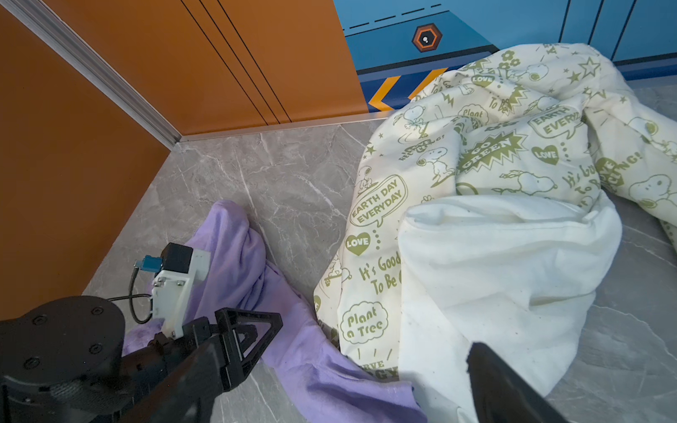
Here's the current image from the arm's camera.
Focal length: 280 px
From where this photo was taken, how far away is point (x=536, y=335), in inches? 8.7
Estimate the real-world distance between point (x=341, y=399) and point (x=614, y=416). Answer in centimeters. 24.6
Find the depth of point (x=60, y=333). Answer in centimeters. 17.7
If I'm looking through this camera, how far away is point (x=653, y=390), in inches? 10.2
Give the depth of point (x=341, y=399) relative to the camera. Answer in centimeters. 27.8
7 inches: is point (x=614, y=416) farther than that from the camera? Yes.
